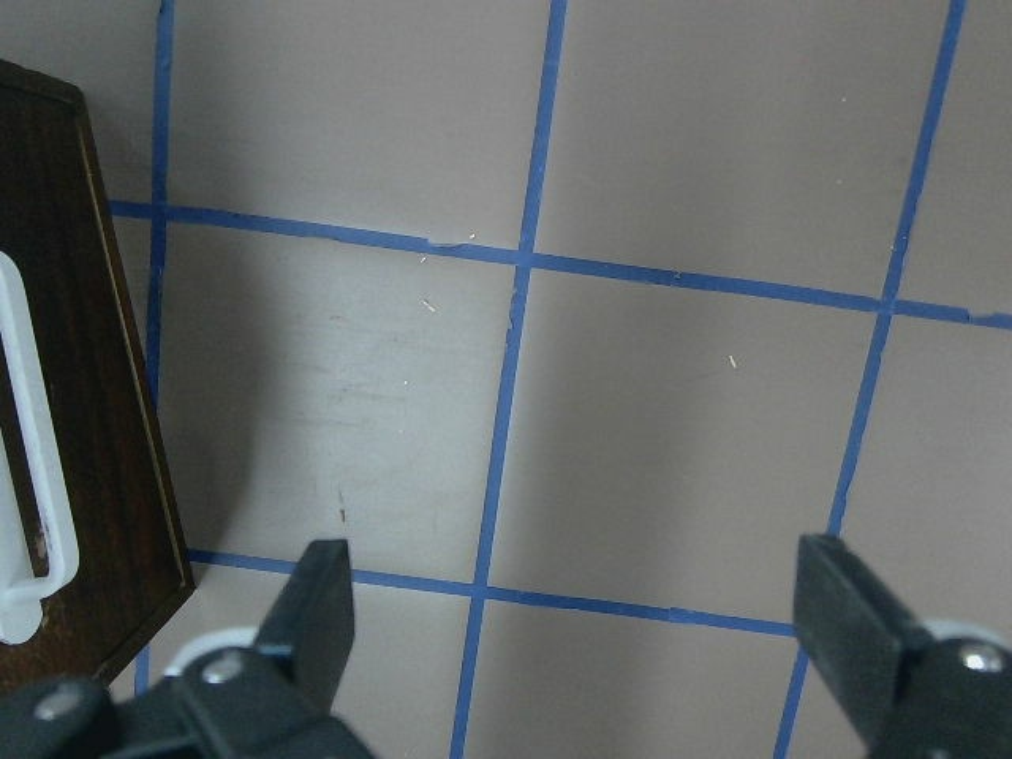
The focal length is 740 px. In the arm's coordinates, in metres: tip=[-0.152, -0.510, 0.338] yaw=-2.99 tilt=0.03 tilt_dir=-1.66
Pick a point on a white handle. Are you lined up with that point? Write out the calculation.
White handle: pixel (22, 589)
Where the gripper would land: (543, 348)
Offset right in the picture ≈ -0.246 m
Offset up in the picture ≈ -0.089 m
Picture right, in the arm's axes = (cos(yaw), sin(yaw)) = (cos(-2.99), sin(-2.99)) = (-0.989, -0.151)
Picture up, in the arm's axes = (-sin(yaw), cos(yaw)) = (0.151, -0.989)
Move = offset right · picture right + offset up · picture up = -0.246 · (-0.989, -0.151) + (-0.089) · (0.151, -0.989) = (0.230, 0.125) m
Goal = tip + move = (-0.152, -0.510) + (0.230, 0.125) = (0.078, -0.385) m
Distance to move = √(0.230² + 0.125²) = 0.262 m
Lined up (within 0.02 m)? 0.262 ≥ 0.02, so no
